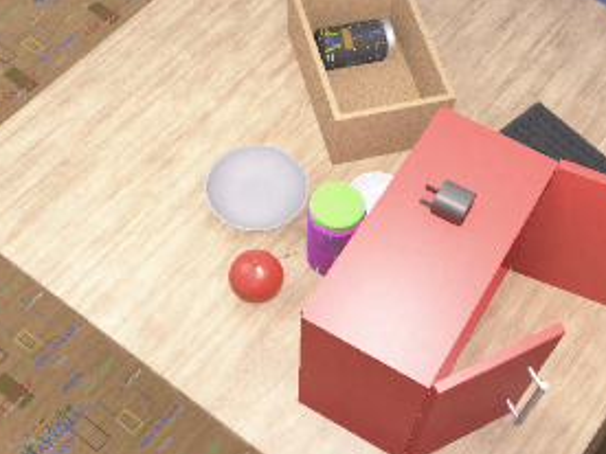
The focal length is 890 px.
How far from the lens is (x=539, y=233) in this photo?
1287 mm

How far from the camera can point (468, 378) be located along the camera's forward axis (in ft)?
3.27

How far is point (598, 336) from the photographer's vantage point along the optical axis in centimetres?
134.2

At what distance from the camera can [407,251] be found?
1.08 meters

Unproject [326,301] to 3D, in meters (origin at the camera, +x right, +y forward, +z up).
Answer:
(0.028, 1.046, -0.088)

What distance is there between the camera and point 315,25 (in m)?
1.63

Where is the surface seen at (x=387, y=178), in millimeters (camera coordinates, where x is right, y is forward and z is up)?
(140, 1461, 78)

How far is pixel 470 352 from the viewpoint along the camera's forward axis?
1.33 m

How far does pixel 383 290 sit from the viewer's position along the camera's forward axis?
1055 mm

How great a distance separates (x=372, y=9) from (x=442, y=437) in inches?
32.04

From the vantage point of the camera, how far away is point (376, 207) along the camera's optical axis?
111.5 centimetres

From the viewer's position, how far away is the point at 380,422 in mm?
1160

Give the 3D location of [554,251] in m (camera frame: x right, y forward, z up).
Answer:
(0.374, 1.306, -0.036)
